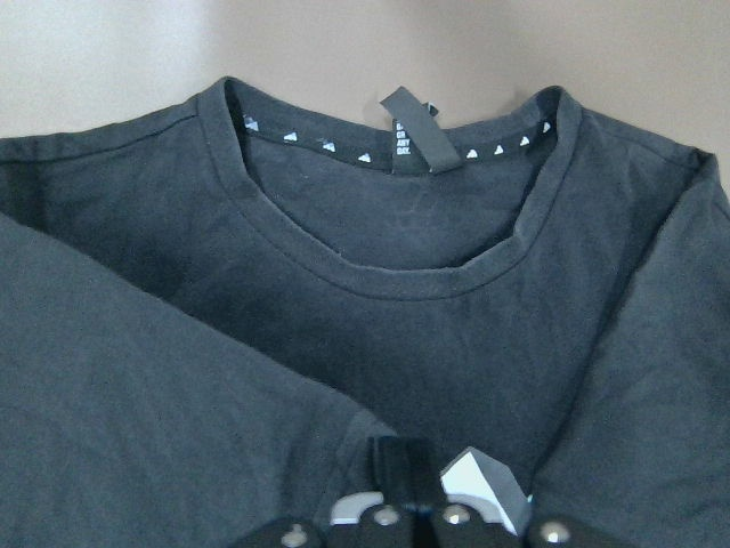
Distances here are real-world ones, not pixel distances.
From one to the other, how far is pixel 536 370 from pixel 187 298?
179 mm

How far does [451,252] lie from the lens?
0.29m

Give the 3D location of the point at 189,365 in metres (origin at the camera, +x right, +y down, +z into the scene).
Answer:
(-0.061, 0.031, 0.183)

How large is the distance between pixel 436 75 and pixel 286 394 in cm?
24.0

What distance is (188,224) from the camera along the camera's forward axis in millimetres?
254

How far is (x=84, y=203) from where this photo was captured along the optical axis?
24.6cm

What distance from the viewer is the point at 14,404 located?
0.605 feet

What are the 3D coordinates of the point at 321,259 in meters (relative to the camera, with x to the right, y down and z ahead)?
(-0.022, -0.008, 0.266)

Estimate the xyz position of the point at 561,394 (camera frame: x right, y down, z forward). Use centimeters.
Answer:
(10.3, 6.1, 27.7)

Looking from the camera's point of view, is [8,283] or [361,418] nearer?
[361,418]

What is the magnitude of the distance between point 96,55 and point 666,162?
34.8 cm

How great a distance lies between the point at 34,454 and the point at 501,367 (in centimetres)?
20.7

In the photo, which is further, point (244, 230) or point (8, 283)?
point (244, 230)

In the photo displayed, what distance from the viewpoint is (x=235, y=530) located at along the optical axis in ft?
0.56

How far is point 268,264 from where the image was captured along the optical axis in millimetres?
259

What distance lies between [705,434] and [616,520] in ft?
0.24

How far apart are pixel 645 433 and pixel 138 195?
0.28m

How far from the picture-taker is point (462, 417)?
0.26m

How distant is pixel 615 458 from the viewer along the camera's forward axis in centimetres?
27.0

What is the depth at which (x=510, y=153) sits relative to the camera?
314 millimetres

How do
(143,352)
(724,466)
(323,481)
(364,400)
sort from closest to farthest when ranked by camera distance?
(323,481), (143,352), (364,400), (724,466)

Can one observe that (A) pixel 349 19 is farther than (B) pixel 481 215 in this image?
Yes

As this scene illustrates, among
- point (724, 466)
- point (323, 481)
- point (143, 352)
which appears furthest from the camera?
point (724, 466)
